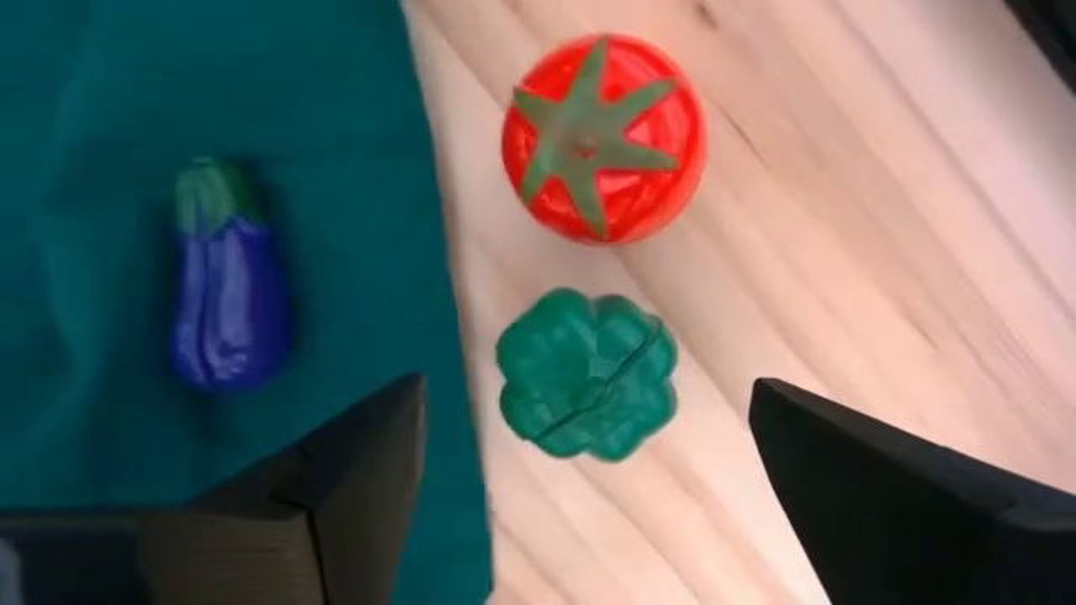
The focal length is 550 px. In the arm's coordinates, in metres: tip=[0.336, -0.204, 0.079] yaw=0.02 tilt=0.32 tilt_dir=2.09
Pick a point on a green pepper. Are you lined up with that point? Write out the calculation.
Green pepper: pixel (587, 373)
Spot straight below the gripper: (593, 373)
Error right in the image: about -0.001 m
Error up in the image: about 0.000 m
Image right, in the arm's axes = (cos(yaw), sin(yaw)) = (cos(0.02), sin(0.02)) = (1.000, 0.020)
Image up, in the arm's axes = (-sin(yaw), cos(yaw)) = (-0.020, 1.000)
Move = error right * image right + error up * image up = -0.001 * (1.000, 0.020) + 0.000 * (-0.020, 1.000) = (-0.001, 0.000) m
Goal = tip + move = (0.336, -0.204) + (-0.001, 0.000) = (0.335, -0.204) m
Length of the move = sqrt((-0.001)^2 + 0.000^2) = 0.001 m
Lined up (within 0.02 m)? 0.001 < 0.02, so yes
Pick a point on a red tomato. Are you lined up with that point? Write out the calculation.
Red tomato: pixel (601, 138)
Spot straight below the gripper: (593, 373)
Error right in the image: about 0.001 m
Error up in the image: about 0.058 m
Image right, in the arm's axes = (cos(yaw), sin(yaw)) = (cos(0.02), sin(0.02)) = (1.000, 0.020)
Image up, in the arm's axes = (-sin(yaw), cos(yaw)) = (-0.020, 1.000)
Move = error right * image right + error up * image up = 0.001 * (1.000, 0.020) + 0.058 * (-0.020, 1.000) = (0.000, 0.058) m
Goal = tip + move = (0.336, -0.204) + (0.000, 0.058) = (0.336, -0.146) m
Length of the move = sqrt(0.000^2 + 0.058^2) = 0.058 m
Lined up (within 0.02 m)? 0.058 >= 0.02, so no
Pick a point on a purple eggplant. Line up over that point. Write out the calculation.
Purple eggplant: pixel (227, 315)
Spot straight below the gripper: (593, 373)
Error right in the image: about -0.115 m
Error up in the image: about 0.012 m
Image right, in the arm's axes = (cos(yaw), sin(yaw)) = (cos(0.02), sin(0.02)) = (1.000, 0.020)
Image up, in the arm's axes = (-sin(yaw), cos(yaw)) = (-0.020, 1.000)
Move = error right * image right + error up * image up = -0.115 * (1.000, 0.020) + 0.012 * (-0.020, 1.000) = (-0.115, 0.010) m
Goal = tip + move = (0.336, -0.204) + (-0.115, 0.010) = (0.221, -0.194) m
Length of the move = sqrt((-0.115)^2 + 0.010^2) = 0.115 m
Already lined up (within 0.02 m)? 0.115 >= 0.02, so no
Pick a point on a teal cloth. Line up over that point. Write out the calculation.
Teal cloth: pixel (101, 200)
Spot straight below the gripper: (593, 373)
Error right in the image: about -0.160 m
Error up in the image: about 0.048 m
Image right, in the arm's axes = (cos(yaw), sin(yaw)) = (cos(0.02), sin(0.02)) = (1.000, 0.020)
Image up, in the arm's axes = (-sin(yaw), cos(yaw)) = (-0.020, 1.000)
Move = error right * image right + error up * image up = -0.160 * (1.000, 0.020) + 0.048 * (-0.020, 1.000) = (-0.161, 0.045) m
Goal = tip + move = (0.336, -0.204) + (-0.161, 0.045) = (0.175, -0.159) m
Length of the move = sqrt((-0.161)^2 + 0.045^2) = 0.167 m
Already lined up (within 0.02 m)? 0.167 >= 0.02, so no
